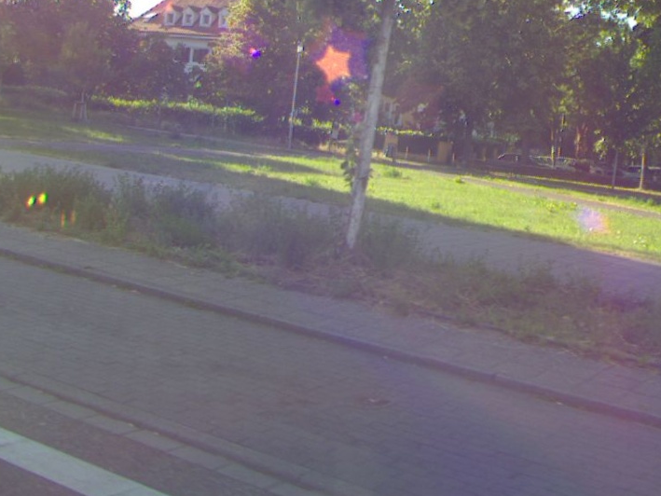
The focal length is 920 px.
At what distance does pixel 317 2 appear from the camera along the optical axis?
8.79 metres

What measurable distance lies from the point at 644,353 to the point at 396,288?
2.38 m

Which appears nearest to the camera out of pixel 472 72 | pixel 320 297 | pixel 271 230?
pixel 320 297

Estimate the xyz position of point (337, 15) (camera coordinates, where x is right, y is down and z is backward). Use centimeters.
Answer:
(8, -222, -903)

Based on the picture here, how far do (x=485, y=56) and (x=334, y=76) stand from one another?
33.2ft

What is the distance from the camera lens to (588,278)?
10.4 m

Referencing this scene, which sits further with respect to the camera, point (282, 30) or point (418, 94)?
point (282, 30)

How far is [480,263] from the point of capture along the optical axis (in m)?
9.94

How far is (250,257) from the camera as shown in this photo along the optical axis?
9002mm

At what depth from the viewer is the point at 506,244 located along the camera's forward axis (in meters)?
12.8

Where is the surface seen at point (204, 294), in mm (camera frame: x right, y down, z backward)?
(-1028, 358, -7841)

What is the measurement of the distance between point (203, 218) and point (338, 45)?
126 ft

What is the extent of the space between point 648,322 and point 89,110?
60.8m

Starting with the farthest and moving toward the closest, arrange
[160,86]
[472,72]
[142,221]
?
[160,86] → [472,72] → [142,221]

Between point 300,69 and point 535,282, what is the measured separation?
40.5 meters

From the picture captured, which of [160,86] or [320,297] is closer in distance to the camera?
[320,297]

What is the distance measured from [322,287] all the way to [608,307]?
281 cm

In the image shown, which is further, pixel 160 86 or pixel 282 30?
pixel 160 86

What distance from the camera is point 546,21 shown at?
42.0 meters

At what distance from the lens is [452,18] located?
8435 mm

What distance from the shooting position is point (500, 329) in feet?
23.7

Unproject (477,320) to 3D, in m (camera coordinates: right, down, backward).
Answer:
(1.19, 0.56, -7.39)

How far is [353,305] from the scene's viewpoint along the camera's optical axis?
7.90 meters
